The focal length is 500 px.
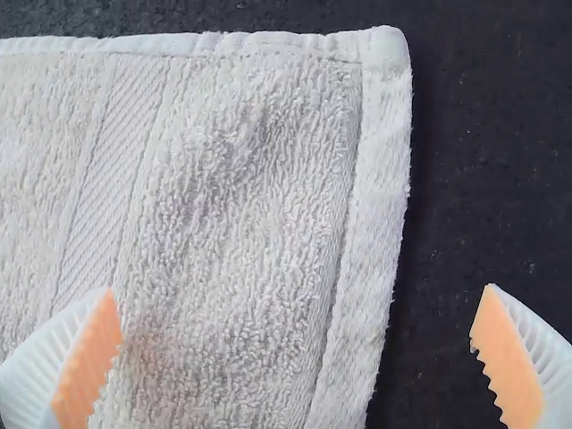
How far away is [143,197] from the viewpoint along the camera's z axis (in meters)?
0.127

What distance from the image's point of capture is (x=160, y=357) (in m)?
0.119

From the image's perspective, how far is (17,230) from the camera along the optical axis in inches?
5.11

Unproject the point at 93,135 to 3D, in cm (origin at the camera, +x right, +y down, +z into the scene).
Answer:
(-6.0, -2.7, 13.5)

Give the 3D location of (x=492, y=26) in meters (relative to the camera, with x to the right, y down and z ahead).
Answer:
(0.064, -0.063, 0.132)

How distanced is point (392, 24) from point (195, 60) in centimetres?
6.1

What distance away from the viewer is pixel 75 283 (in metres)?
0.125

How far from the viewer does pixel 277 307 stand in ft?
0.388

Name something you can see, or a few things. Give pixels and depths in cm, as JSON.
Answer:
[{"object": "towel", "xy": [240, 206], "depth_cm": 12.6}]

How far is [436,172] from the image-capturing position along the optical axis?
12.4cm

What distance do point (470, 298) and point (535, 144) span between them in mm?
48

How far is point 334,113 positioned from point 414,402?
0.078 meters

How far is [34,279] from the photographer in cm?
12.6

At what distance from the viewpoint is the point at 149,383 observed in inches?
4.62

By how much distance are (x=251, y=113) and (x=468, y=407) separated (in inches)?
3.76
